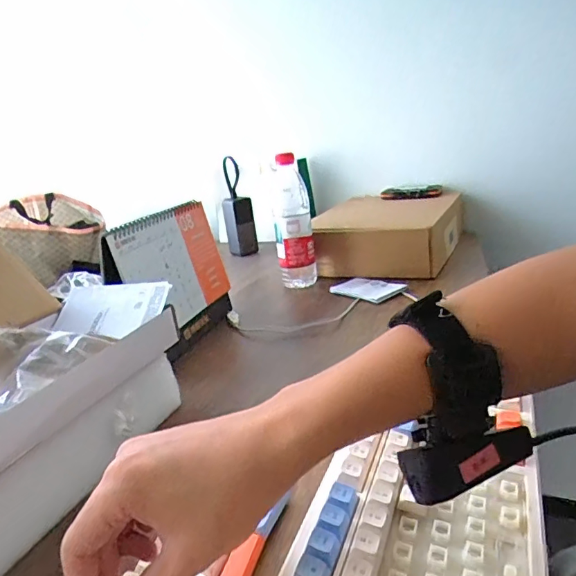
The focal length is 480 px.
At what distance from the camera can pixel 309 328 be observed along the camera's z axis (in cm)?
66.4

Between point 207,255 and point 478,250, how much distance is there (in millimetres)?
512

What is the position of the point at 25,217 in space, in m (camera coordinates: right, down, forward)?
(-0.731, -0.198, 1.338)

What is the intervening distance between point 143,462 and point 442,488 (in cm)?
15.7

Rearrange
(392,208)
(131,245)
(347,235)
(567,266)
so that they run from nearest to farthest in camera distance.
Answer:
(567,266) < (131,245) < (347,235) < (392,208)

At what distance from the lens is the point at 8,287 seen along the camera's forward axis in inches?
20.62

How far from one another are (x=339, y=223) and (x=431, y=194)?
0.222 meters

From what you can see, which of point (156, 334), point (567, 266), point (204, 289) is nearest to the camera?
point (567, 266)

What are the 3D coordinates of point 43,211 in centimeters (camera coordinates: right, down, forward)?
(-71.1, -22.2, 139.4)

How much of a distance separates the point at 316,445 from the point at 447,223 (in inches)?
31.94

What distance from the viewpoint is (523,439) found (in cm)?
27.0

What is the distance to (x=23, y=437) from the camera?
0.339 m

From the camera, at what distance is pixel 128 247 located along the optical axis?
0.570m

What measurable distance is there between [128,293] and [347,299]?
37.5cm

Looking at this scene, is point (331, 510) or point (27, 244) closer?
point (331, 510)

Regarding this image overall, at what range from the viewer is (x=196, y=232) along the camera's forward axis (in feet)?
2.315

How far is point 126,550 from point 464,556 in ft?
0.624

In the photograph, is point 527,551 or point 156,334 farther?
point 156,334

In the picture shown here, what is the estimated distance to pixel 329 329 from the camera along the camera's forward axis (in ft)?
2.196

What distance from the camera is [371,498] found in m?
0.304

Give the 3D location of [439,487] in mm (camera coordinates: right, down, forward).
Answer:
(82, 107, 259)

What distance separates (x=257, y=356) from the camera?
615 mm

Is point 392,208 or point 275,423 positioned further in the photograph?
point 392,208
